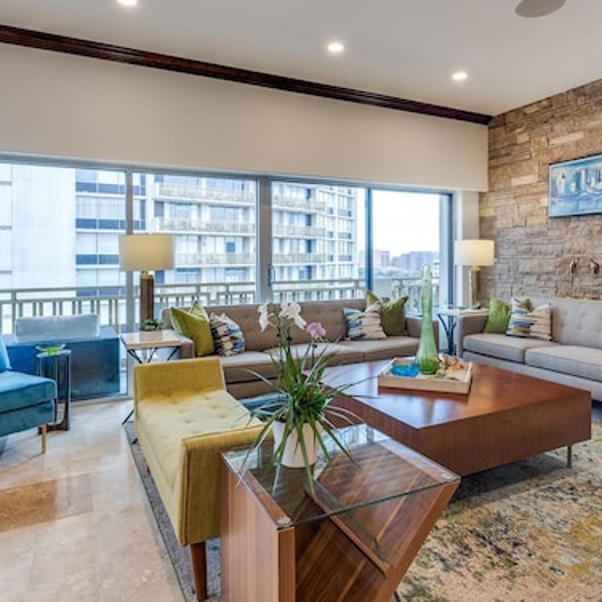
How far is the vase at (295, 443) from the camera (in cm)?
154.0
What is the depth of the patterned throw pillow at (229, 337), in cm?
376.2
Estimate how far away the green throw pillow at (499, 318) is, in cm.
463.3
